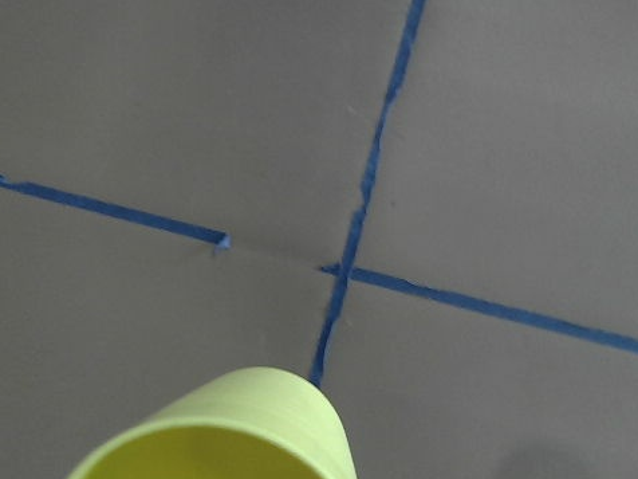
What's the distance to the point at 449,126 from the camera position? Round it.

~46 cm

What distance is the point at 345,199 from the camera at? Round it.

~46 cm

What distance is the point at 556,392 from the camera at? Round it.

~45 cm

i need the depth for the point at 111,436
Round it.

~47 cm

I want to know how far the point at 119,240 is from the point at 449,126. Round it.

~26 cm

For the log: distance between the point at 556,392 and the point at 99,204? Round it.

~36 cm

